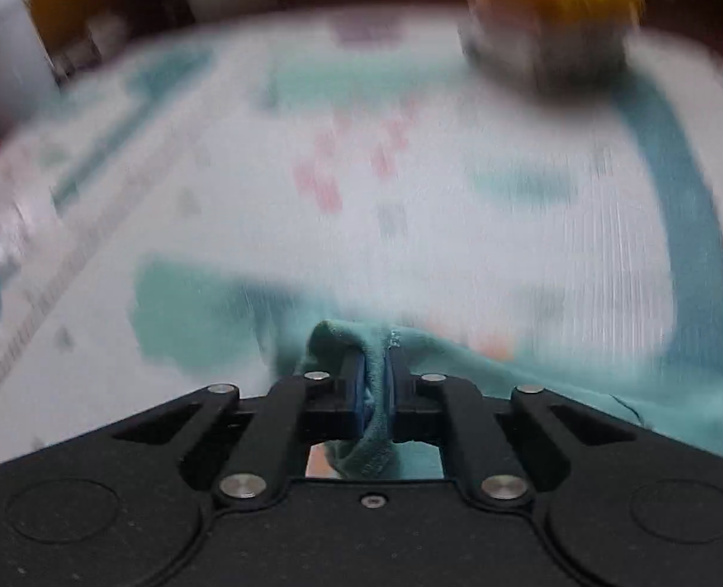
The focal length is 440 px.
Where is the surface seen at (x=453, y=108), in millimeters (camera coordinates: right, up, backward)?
(103, 207, -455)

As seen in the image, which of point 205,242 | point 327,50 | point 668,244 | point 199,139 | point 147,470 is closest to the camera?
point 147,470

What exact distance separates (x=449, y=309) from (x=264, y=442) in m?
0.23

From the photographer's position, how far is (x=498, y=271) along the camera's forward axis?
1.013ft

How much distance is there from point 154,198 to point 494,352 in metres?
0.39

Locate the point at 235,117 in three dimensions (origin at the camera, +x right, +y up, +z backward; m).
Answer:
(-0.167, 0.229, -0.530)

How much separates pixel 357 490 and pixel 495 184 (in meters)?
0.35

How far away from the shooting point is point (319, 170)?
1.379ft

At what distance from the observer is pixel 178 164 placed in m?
0.48

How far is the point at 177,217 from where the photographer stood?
0.41m

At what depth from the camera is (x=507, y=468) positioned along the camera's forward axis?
0.219 ft

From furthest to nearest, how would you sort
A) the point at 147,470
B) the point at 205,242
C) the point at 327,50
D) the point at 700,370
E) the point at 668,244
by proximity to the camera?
1. the point at 327,50
2. the point at 205,242
3. the point at 668,244
4. the point at 700,370
5. the point at 147,470

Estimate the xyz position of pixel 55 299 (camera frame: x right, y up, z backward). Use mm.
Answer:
(-315, -13, -374)

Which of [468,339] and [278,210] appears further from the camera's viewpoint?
[278,210]

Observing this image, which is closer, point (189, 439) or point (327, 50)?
point (189, 439)

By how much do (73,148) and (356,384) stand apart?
0.74 metres

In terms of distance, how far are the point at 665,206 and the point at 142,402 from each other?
45.6 centimetres

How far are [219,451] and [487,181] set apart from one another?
0.34 meters

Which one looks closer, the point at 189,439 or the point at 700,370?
the point at 189,439

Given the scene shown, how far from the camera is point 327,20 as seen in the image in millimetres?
745

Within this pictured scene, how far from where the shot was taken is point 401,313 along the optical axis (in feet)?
0.99

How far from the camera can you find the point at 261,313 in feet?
1.06

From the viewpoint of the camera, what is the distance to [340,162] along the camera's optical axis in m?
0.42
